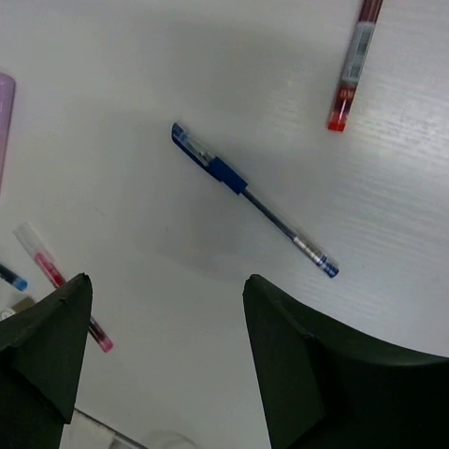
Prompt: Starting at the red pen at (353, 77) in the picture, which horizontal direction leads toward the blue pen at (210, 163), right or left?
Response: Left.

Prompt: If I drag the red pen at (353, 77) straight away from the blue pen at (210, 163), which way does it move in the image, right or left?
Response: Right.

